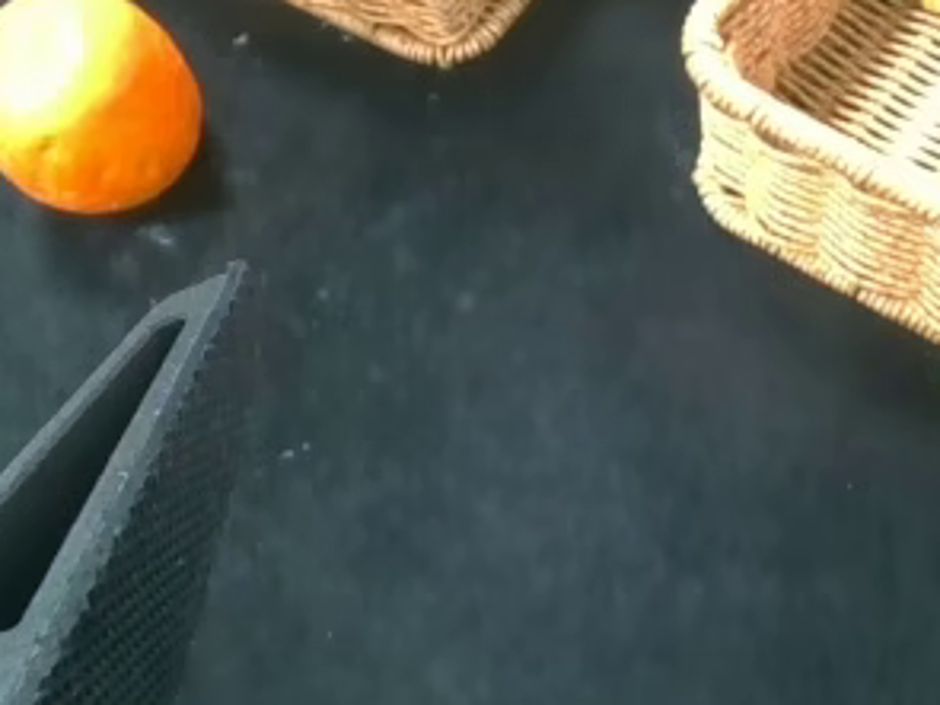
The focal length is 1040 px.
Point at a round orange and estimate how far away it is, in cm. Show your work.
Position in the image: (74, 78)
Endpoints: (5, 174), (156, 23)
Size in the image = sqrt((156 - 5)**2 + (174 - 23)**2) = 214 px
Real size ~ 7.0 cm
Distance = focal length * real size / size in the image = 1040 * 7.0 / 214 = 34.0 cm
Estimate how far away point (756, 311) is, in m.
0.319
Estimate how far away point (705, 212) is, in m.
0.337
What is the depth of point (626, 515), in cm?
30.0
